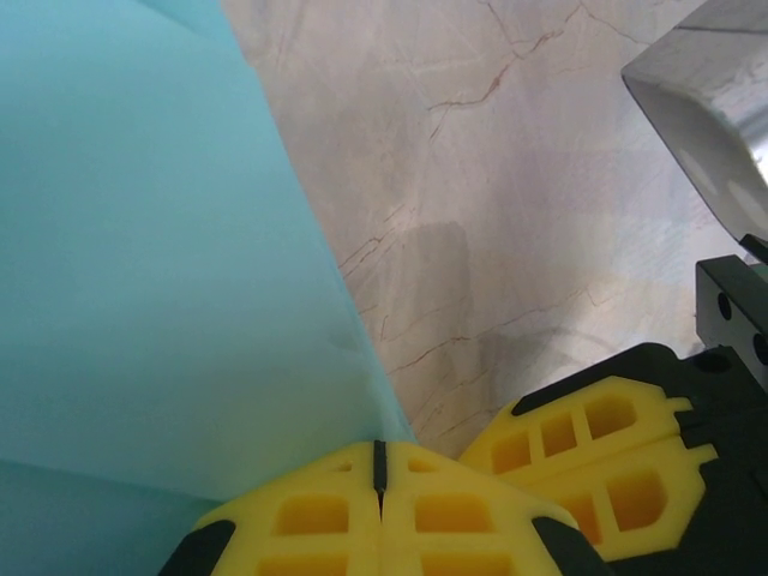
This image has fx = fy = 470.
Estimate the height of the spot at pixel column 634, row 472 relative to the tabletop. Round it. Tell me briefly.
Its height is 4 cm.
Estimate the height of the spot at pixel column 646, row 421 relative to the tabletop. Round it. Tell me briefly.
It's 4 cm up.
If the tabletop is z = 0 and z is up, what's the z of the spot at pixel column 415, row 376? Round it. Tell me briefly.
It's 0 cm up.
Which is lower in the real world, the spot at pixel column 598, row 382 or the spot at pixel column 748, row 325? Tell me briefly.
The spot at pixel column 598, row 382 is lower.
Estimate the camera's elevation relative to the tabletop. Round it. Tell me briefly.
It's 6 cm up.
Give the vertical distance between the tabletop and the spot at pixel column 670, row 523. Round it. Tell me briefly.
Its height is 5 cm.
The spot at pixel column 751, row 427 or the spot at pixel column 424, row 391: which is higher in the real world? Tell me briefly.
It's the spot at pixel column 751, row 427.
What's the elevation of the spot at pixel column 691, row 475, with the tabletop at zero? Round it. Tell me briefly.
It's 5 cm up.
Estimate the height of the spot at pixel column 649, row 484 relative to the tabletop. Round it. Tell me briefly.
It's 4 cm up.
